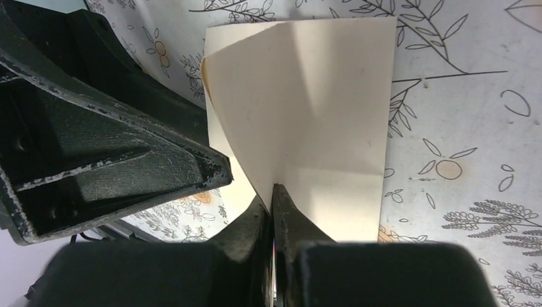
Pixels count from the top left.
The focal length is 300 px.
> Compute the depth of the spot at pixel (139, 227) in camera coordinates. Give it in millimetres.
422 millimetres
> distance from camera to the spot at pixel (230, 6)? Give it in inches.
5.4 inches
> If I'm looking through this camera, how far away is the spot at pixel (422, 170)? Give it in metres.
0.123 metres
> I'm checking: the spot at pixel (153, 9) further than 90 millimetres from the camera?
yes
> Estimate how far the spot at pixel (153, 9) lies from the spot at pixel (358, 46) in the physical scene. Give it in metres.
0.123 metres
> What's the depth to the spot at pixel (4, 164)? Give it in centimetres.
10.9 centimetres
